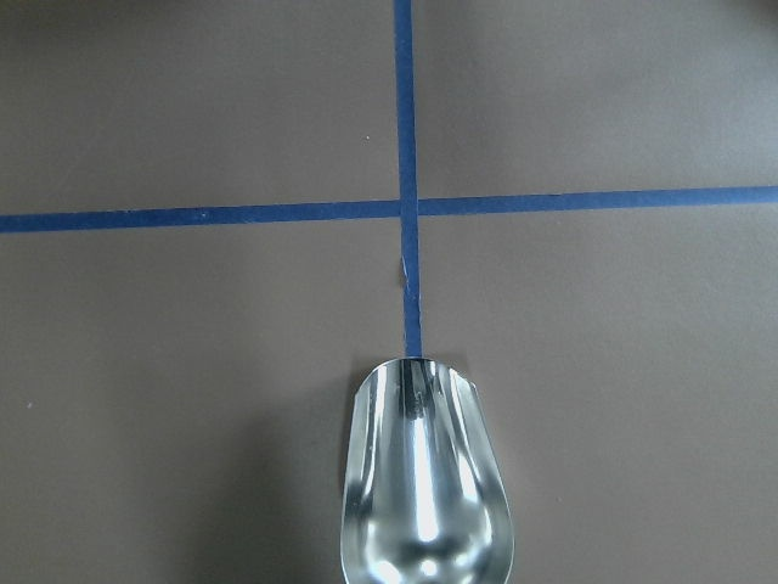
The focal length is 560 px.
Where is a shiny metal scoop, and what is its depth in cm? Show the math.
Position in the image: (426, 505)
Endpoints: (347, 471), (497, 471)
Apparent size = 497 - 347 = 150 px
Physical size: about 8.8 cm
Distance from the camera = focal length * physical size / apparent size = 560 * 8.8 / 150 = 32.9 cm
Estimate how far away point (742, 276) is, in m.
0.352
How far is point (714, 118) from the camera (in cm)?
34.1
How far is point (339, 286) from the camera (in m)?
0.333
